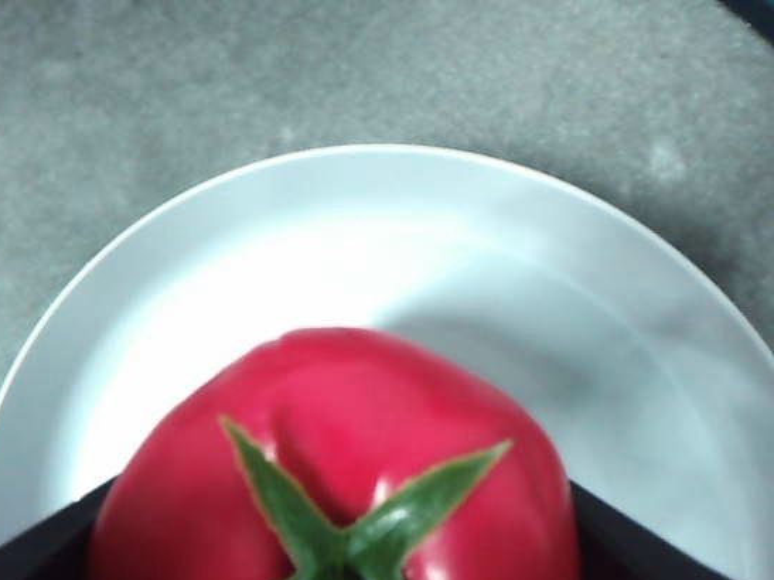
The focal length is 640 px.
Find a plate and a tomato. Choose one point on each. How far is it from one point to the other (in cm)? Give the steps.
Plate: at (470, 255), depth ≈ 14.4 cm
Tomato: at (347, 416), depth ≈ 8.5 cm
Offset in the image plane ≈ 4.1 cm
Depth offset = 14.4 - 8.5 = 5.9 cm
Distance = √(offset in the image plane² + depth offset²) = √(4.1² + 5.9²) = 7.2 cm
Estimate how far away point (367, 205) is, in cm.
14.7
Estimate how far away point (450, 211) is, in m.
0.14
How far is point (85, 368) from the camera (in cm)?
16.0
